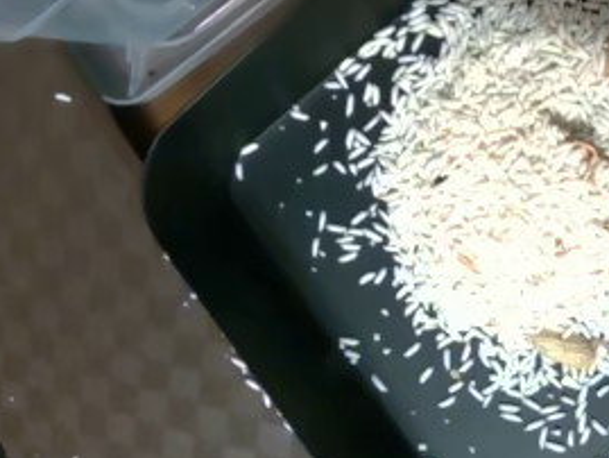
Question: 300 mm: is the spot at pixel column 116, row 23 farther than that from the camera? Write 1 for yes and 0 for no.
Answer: 0

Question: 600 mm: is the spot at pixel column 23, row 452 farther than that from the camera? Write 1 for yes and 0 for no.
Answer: 0

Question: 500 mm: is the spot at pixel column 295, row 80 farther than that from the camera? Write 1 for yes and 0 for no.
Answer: 0

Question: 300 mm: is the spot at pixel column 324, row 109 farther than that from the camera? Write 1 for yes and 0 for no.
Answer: 0

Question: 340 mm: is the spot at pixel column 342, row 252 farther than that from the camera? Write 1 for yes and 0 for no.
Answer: 0

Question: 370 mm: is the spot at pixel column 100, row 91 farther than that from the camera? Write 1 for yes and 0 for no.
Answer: 0

